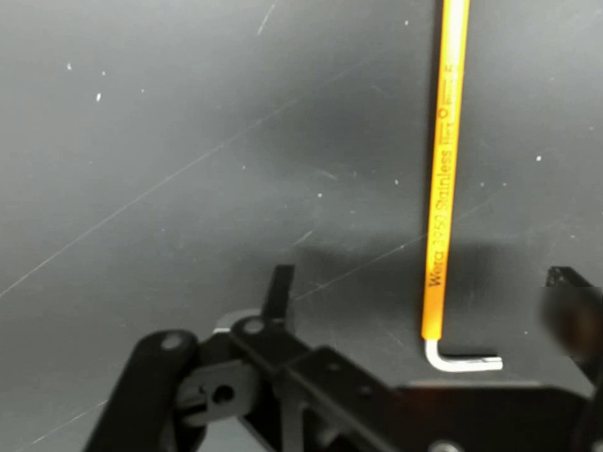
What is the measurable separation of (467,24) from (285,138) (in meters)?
0.073

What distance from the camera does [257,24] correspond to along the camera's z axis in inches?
6.19

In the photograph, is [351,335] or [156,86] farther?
[351,335]

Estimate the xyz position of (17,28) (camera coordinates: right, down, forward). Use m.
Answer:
(-0.095, -0.067, 0.164)

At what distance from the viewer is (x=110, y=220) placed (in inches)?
7.30

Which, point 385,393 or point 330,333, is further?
point 330,333

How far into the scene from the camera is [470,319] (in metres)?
0.188

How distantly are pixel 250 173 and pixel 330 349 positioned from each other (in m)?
0.093

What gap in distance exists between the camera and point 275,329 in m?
0.115

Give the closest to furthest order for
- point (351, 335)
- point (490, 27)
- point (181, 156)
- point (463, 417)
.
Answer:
point (463, 417) → point (490, 27) → point (181, 156) → point (351, 335)

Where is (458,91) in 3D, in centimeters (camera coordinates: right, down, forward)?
(5.4, -4.6, 15.5)

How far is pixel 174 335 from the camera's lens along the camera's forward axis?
11.1 centimetres

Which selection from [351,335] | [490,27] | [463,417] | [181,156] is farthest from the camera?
[351,335]

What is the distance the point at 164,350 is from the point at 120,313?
0.342 feet

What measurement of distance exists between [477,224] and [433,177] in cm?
2.8

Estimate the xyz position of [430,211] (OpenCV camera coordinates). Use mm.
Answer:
(48, -6, 170)

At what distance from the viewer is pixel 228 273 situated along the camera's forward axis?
0.622 ft

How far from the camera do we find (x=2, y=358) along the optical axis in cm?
21.2

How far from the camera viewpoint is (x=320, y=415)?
8.7 centimetres

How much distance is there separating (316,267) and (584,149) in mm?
110

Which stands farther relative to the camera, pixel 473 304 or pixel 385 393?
pixel 473 304

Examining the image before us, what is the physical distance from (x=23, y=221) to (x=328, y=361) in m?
0.151

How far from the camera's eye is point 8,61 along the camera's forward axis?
0.551 feet
